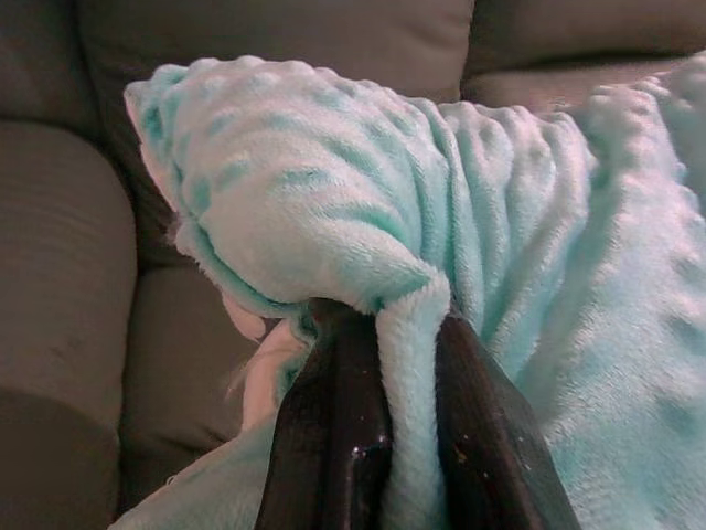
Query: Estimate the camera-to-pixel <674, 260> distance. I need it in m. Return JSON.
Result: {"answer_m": 0.113}
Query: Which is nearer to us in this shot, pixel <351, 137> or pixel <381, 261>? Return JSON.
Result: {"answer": "pixel <381, 261>"}
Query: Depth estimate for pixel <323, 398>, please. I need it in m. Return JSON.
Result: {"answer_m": 0.063}
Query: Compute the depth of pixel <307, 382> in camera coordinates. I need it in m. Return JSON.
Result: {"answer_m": 0.067}
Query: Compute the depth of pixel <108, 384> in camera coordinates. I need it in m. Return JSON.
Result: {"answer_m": 0.413}
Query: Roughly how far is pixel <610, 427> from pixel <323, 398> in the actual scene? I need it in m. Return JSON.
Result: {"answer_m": 0.055}
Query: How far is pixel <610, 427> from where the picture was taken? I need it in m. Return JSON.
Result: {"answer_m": 0.081}
